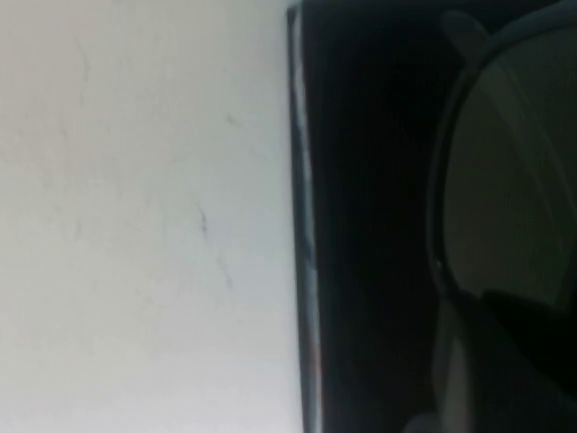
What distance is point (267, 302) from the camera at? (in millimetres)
Estimated at 210 millimetres.
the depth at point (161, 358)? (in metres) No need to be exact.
It's 0.21 metres away.
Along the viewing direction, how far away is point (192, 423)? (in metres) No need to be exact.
Its depth is about 0.21 metres.
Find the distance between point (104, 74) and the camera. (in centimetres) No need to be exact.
Roughly 20 centimetres.
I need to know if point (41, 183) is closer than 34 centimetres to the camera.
Yes.
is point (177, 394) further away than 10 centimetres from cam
Yes.
